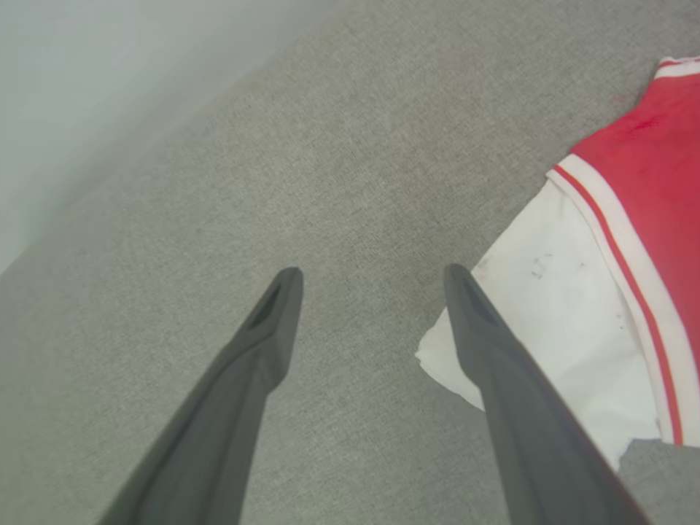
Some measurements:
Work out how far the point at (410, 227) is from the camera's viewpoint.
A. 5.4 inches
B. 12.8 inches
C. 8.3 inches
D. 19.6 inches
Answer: C.
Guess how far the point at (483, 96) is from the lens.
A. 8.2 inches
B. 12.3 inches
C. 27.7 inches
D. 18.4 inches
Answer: A.
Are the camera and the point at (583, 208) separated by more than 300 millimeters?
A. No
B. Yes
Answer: A.
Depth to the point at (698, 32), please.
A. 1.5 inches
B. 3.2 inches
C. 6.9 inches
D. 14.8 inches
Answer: C.
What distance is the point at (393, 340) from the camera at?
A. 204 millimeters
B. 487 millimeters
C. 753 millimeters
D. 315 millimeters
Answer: A.
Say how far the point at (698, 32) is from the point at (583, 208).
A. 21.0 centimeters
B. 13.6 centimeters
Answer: B.
